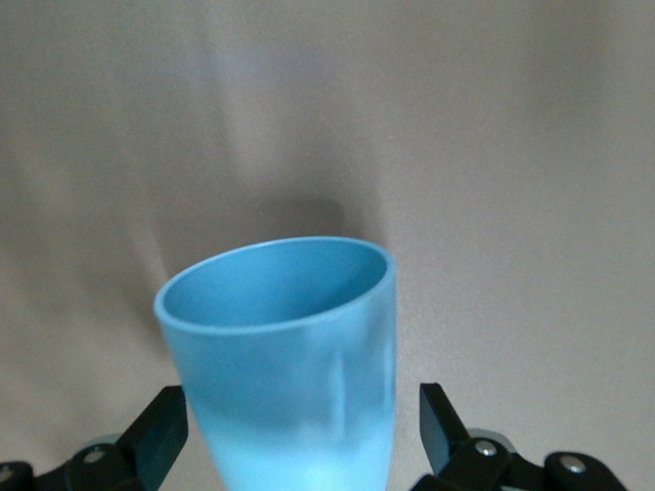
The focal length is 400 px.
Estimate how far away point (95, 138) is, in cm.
15.6
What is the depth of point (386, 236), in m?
0.183
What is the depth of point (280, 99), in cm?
16.4
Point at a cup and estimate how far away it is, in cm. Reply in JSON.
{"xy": [278, 327], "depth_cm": 10.8}
